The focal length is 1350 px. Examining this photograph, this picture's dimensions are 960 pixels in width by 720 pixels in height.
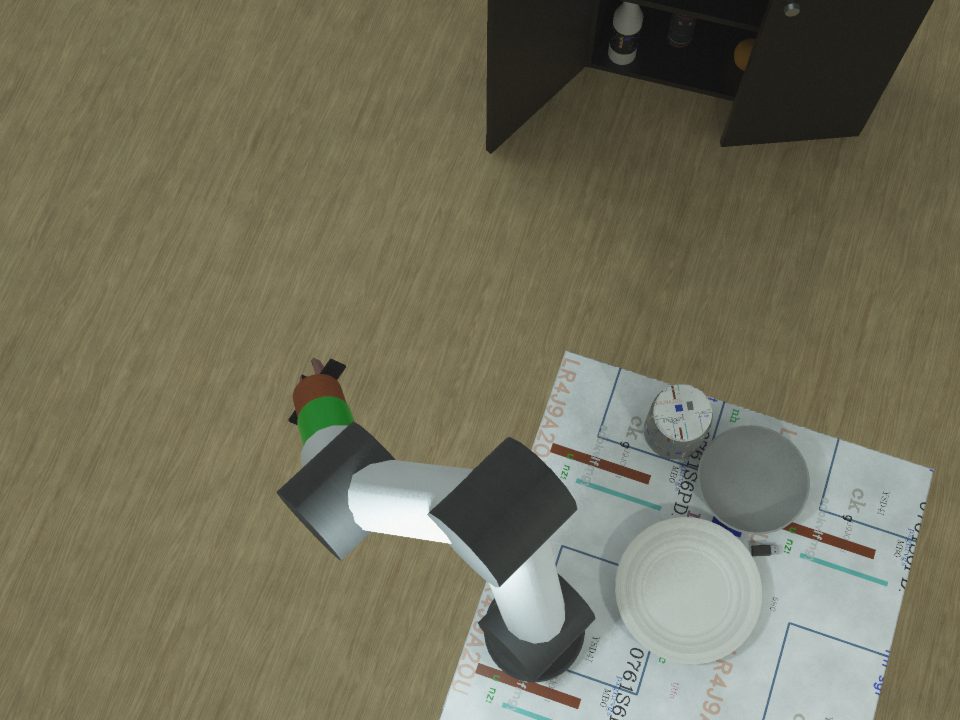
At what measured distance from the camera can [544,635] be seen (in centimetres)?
167.4

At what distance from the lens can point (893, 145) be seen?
283.9 cm

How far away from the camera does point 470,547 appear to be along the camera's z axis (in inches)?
51.55

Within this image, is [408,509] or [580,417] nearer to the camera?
[408,509]

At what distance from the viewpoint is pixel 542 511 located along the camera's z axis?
52.44 inches

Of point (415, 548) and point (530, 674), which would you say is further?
point (415, 548)

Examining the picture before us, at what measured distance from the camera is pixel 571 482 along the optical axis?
1.92 m

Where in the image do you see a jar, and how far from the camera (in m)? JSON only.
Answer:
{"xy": [678, 421], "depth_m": 1.844}

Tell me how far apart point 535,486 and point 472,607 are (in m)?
1.25

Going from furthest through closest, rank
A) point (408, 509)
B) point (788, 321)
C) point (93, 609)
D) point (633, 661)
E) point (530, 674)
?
point (788, 321), point (93, 609), point (633, 661), point (530, 674), point (408, 509)

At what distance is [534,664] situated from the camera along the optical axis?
170.2 cm

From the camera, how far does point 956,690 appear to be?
2477 millimetres

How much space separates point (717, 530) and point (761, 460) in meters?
0.13

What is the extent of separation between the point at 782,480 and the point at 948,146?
1.24 meters

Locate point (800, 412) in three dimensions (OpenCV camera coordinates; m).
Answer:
(0.630, 0.103, 2.649)

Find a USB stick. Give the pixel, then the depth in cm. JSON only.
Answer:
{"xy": [764, 550], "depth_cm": 188.0}

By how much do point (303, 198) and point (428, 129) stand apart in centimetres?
30.4

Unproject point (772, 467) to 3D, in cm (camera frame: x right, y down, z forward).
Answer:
(41.7, 15.3, 192.4)

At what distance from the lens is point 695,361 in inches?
105.65
